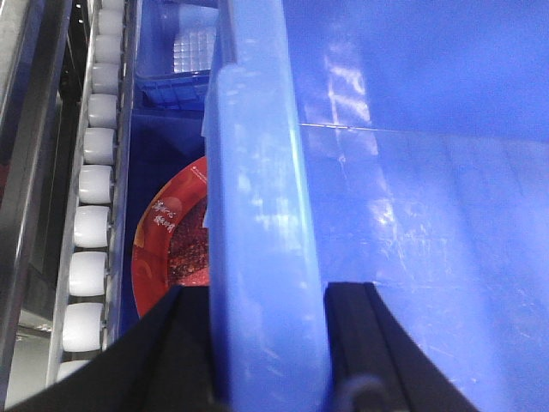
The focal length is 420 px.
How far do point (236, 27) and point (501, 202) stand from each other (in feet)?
0.954

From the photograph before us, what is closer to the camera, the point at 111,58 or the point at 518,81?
the point at 518,81

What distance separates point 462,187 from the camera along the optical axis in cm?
32.5

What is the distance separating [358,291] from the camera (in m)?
0.098

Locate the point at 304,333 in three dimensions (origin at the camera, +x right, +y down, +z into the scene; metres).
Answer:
(0.007, 0.027, 0.080)

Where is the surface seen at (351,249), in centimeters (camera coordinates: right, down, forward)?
(5.9, 4.2, 28.8)

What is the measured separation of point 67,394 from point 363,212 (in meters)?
0.257

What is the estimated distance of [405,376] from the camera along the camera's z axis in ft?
0.244

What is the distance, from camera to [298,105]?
0.304m

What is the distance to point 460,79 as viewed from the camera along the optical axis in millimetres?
285

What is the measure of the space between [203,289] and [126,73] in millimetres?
346

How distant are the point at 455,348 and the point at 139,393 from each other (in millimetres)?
264

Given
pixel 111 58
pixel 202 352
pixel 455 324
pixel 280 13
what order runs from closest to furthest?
1. pixel 202 352
2. pixel 280 13
3. pixel 455 324
4. pixel 111 58

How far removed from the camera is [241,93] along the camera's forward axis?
102mm

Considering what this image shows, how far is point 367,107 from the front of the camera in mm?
313

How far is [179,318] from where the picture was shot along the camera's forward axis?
0.094 metres

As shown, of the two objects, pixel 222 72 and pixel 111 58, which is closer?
pixel 222 72

